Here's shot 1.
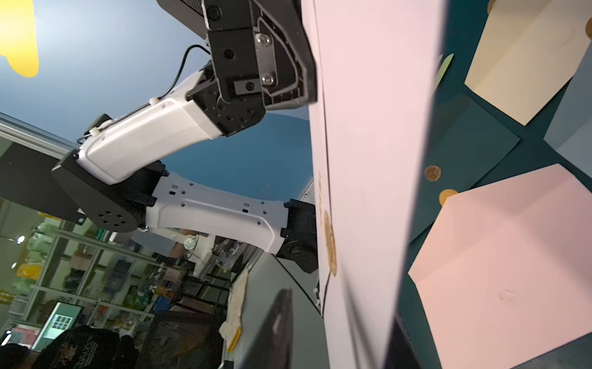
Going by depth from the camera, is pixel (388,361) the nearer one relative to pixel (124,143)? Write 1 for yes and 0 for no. 1
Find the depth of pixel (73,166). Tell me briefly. Looks like 38.7 centimeters.
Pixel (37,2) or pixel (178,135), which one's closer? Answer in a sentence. Pretty sure it's pixel (178,135).
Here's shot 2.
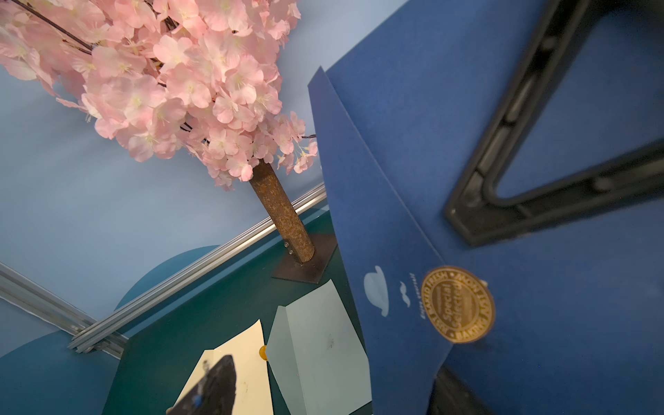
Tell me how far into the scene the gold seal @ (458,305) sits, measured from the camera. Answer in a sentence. The depth is 7.1 centimeters.
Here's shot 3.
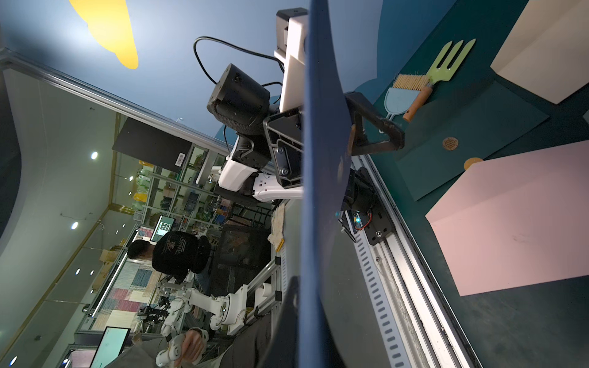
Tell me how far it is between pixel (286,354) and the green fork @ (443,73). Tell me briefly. Close to 59.2 centimeters.
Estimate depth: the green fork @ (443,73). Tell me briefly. Roughly 47.0 centimeters.
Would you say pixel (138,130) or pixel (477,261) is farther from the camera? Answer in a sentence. Pixel (138,130) is deeper.
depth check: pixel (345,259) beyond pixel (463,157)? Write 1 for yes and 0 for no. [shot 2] 1
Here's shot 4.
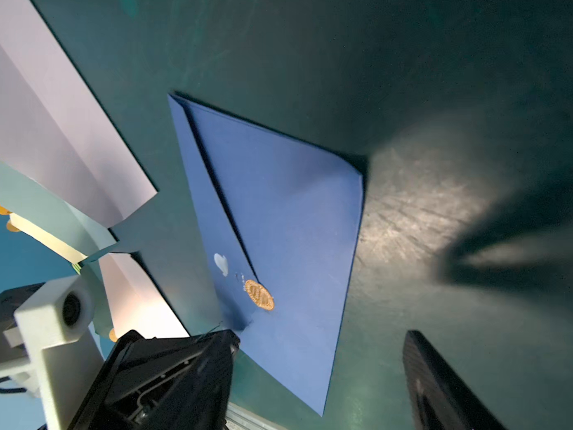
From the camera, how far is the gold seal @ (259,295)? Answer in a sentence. It's about 19.5 centimeters away.
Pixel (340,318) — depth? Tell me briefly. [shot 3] 48.9 centimeters, roughly.
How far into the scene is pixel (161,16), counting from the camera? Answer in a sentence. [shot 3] Pixel (161,16) sits about 52.0 centimeters away.
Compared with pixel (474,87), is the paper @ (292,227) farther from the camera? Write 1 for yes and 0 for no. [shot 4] 1
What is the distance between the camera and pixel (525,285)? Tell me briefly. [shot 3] 26.4 centimeters.
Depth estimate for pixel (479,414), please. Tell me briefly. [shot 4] Close to 6.5 centimeters.
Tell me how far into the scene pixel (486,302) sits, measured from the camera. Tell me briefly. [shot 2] 6.6 centimeters.
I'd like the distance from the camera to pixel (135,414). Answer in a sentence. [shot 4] I'd say 20.6 centimeters.
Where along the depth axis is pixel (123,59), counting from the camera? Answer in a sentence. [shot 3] It's 57.5 centimeters away.
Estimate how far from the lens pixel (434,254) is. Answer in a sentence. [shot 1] The camera is 39.5 centimeters from pixel (434,254).
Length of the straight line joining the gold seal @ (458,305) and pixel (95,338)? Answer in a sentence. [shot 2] They're about 76.2 centimeters apart.
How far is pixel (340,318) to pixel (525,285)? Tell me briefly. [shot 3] ~34.6 centimeters
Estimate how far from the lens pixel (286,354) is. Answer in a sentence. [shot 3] Its depth is about 6.1 centimeters.
